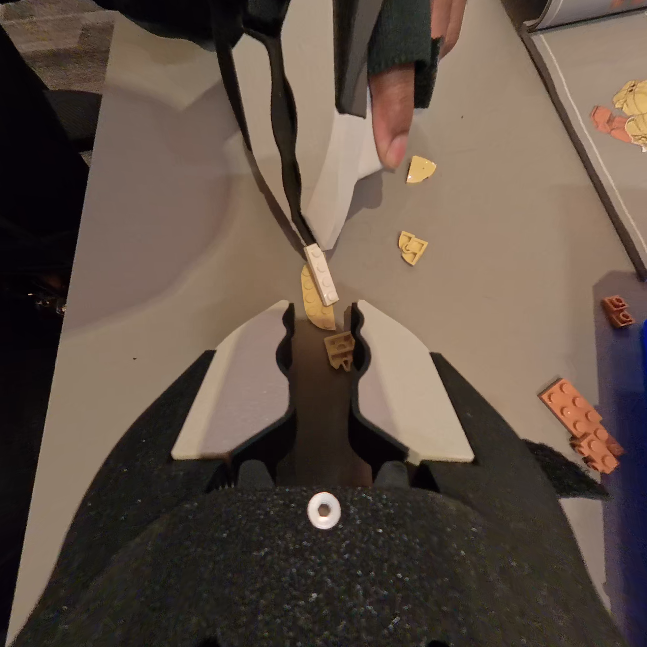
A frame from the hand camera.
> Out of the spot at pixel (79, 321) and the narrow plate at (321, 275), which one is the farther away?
spot at pixel (79, 321)
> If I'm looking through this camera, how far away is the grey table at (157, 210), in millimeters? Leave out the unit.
177
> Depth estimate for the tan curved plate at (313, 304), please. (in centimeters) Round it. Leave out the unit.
16
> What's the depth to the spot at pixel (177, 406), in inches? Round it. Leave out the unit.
3
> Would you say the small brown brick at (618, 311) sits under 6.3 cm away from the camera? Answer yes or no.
no
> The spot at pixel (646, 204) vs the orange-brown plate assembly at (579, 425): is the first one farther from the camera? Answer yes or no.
yes
